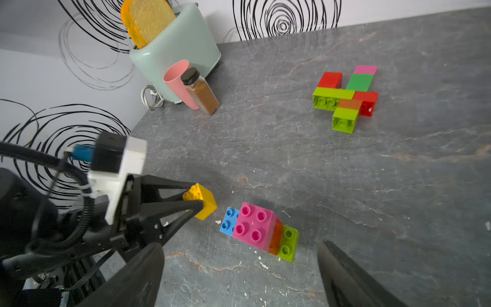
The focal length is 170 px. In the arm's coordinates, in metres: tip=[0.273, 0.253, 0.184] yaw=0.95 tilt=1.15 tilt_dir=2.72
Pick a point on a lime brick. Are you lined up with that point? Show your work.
Lime brick: at (288, 242)
Where the gripper would land, going straight down: (294, 273)
Offset right in the picture ≈ 0.008 m, ignoring height (the point only appears left of the landing spot because of the viewpoint)
Offset up in the picture ≈ 0.024 m
Picture right, in the arm's axes = (cos(yaw), sin(yaw)) = (cos(0.95), sin(0.95)) = (0.582, 0.813)
Picture up, in the arm's axes = (-sin(yaw), cos(yaw)) = (-0.813, 0.582)
Move = offset right · picture right + offset up · picture up = 0.008 · (0.582, 0.813) + 0.024 · (-0.813, 0.582) = (-0.015, 0.020) m
Goal = tip + move = (0.273, 0.253) + (-0.015, 0.020) = (0.258, 0.273) m
Length of the move = √((-0.015)² + 0.020²) = 0.025 m
Lined up (within 0.02 m)? 0.025 ≥ 0.02, so no
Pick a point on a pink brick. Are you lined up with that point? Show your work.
Pink brick: at (253, 226)
Where the gripper would land, going straight down: (294, 273)
Offset right in the picture ≈ -0.012 m
Offset up in the picture ≈ 0.027 m
Picture right, in the arm's axes = (cos(yaw), sin(yaw)) = (cos(0.95), sin(0.95)) = (0.582, 0.813)
Picture up, in the arm's axes = (-sin(yaw), cos(yaw)) = (-0.813, 0.582)
Move = offset right · picture right + offset up · picture up = -0.012 · (0.582, 0.813) + 0.027 · (-0.813, 0.582) = (-0.029, 0.006) m
Goal = tip + move = (0.273, 0.253) + (-0.029, 0.006) = (0.244, 0.259) m
Length of the move = √((-0.029)² + 0.006²) = 0.030 m
Lined up (within 0.02 m)? 0.030 ≥ 0.02, so no
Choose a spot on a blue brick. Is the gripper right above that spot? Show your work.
Blue brick: at (229, 221)
Where the gripper would land, going straight down: (294, 273)
Offset right in the picture ≈ -0.065 m
Offset up in the picture ≈ 0.052 m
Picture right, in the arm's axes = (cos(yaw), sin(yaw)) = (cos(0.95), sin(0.95)) = (0.582, 0.813)
Picture up, in the arm's axes = (-sin(yaw), cos(yaw)) = (-0.813, 0.582)
Move = offset right · picture right + offset up · picture up = -0.065 · (0.582, 0.813) + 0.052 · (-0.813, 0.582) = (-0.080, -0.023) m
Goal = tip + move = (0.273, 0.253) + (-0.080, -0.023) = (0.193, 0.230) m
Length of the move = √((-0.080)² + (-0.023)²) = 0.083 m
Lined up (within 0.02 m)? 0.083 ≥ 0.02, so no
